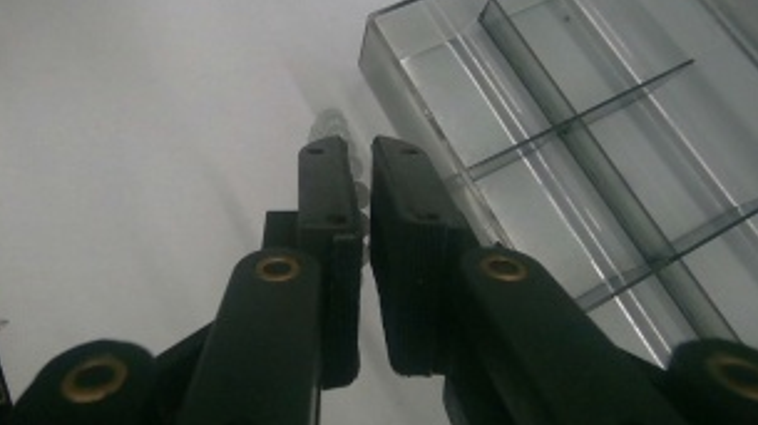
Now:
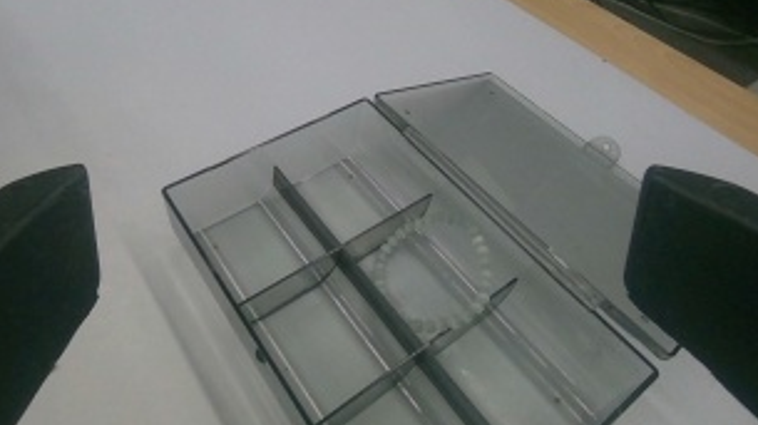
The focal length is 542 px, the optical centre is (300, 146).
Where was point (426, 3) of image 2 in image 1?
out of view
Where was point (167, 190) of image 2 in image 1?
[376, 17]
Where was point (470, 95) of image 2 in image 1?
out of view
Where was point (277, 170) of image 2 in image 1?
[493, 2]
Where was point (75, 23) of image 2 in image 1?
out of view
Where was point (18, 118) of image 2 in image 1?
out of view
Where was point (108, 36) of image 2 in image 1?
out of view
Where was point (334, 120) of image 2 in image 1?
out of view
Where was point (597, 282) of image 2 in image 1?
out of view
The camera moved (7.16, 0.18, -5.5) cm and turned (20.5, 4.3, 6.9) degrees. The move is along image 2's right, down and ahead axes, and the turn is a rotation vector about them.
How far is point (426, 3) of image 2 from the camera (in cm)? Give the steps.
Match in image 1: out of view, so can't triangulate
Depth ≈ 44.8 cm
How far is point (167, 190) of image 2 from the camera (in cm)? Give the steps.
Match in image 1: (376, 17)
Lens distortion: small
Corrected for the turn = (376, 17) rotated by (-20.5, -4.3, -6.9) degrees = (329, 208)
Disparity in x = 329 - 167 = 162 px
Pixels from centre = 329 - 300 = 29 px
Depth = (focal length × move right - pixels from centre × move ahead) / disparity = (542 × 7.16 - 29 × (-5.5)) / 162 = (3880.72 - (-159.5)) / 162 = 4040.22 / 162 = 24.9 cm
